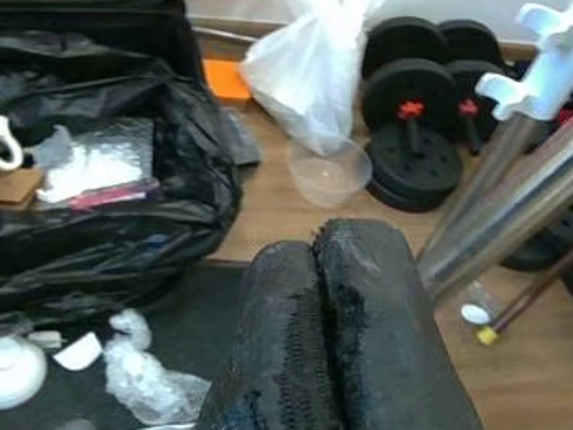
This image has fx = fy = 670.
Along the camera's viewing axis, the open black rubbish bag at column 30, row 167 is 93.5 cm out.
From the lens, point column 269, row 195 is about 116.1 cm away.
As the crow flies, the open black rubbish bag at column 30, row 167 to point column 93, row 331 is 24.8 cm.
Relative to the camera, point column 521, row 282 sits at a depth of 118.4 cm.
The distance between the lens and point column 93, row 331 is 90.6 cm.
